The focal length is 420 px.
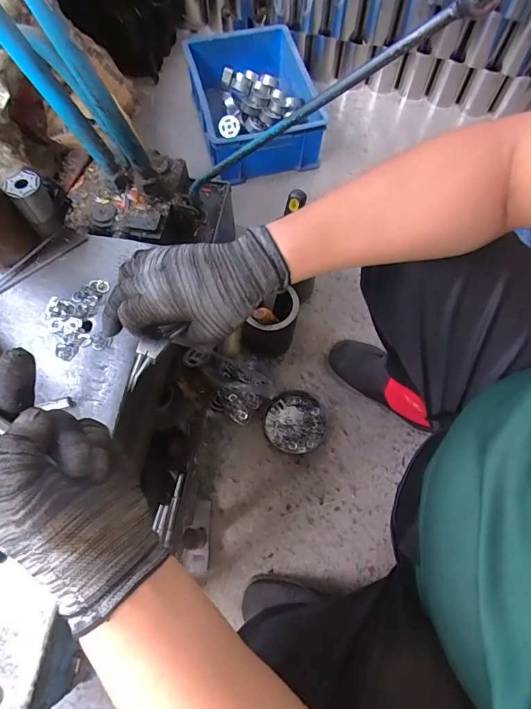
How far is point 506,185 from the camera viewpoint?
0.351 meters

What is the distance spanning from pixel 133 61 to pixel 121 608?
1.419m

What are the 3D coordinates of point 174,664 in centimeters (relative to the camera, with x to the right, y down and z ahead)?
(-5.1, 17.5, 23.9)

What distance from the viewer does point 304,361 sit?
2.977ft

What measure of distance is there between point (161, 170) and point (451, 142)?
450 millimetres

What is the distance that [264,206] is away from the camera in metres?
1.126

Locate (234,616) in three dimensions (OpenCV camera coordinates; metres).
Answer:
(-0.053, 0.449, 0.725)

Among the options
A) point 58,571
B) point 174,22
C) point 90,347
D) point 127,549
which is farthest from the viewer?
point 174,22

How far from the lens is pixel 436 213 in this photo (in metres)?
0.368

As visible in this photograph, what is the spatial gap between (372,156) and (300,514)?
96.5cm

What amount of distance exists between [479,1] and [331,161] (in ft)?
2.879

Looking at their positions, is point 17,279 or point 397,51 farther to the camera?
point 17,279

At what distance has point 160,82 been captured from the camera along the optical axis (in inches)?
50.70

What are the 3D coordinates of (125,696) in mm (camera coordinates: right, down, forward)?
(-79, 193, 240)

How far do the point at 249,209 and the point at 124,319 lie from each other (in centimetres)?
83.3

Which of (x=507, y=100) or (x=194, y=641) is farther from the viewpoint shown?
(x=507, y=100)

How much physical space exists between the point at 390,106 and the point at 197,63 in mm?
565

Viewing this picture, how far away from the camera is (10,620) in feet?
1.153

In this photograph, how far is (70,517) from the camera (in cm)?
23.9

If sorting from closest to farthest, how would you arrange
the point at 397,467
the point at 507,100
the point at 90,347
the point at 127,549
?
1. the point at 127,549
2. the point at 90,347
3. the point at 397,467
4. the point at 507,100

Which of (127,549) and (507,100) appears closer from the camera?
(127,549)

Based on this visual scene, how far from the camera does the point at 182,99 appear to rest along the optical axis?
1.237m

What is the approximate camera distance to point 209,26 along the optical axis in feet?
4.587
